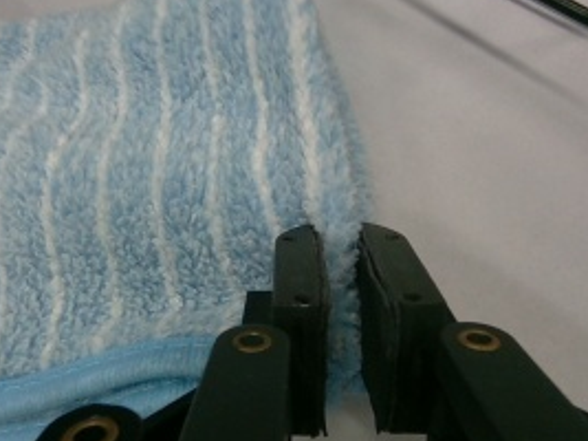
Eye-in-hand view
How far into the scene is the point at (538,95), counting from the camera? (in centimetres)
14.0

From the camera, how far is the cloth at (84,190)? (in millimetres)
126

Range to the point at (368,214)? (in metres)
0.124

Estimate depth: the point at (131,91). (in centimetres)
15.3

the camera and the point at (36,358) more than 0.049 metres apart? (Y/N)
Y

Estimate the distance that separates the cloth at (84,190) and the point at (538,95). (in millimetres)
131

